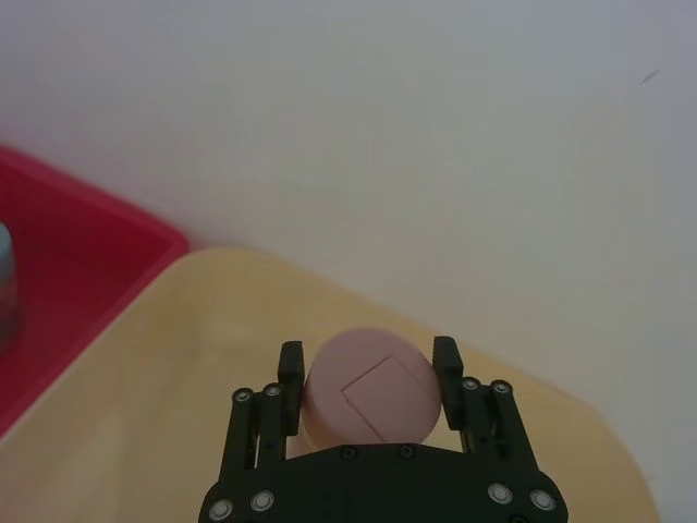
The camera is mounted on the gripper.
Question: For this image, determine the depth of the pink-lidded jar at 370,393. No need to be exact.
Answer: Approximately 14 centimeters.

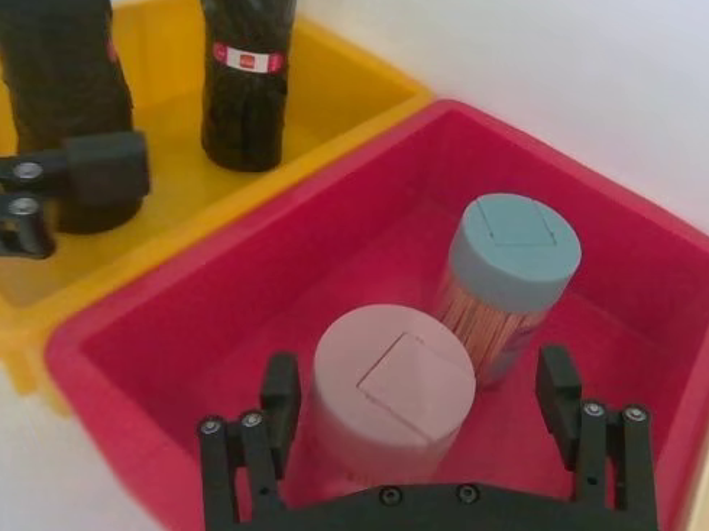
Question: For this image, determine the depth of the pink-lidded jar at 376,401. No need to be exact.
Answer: Approximately 16 centimeters.

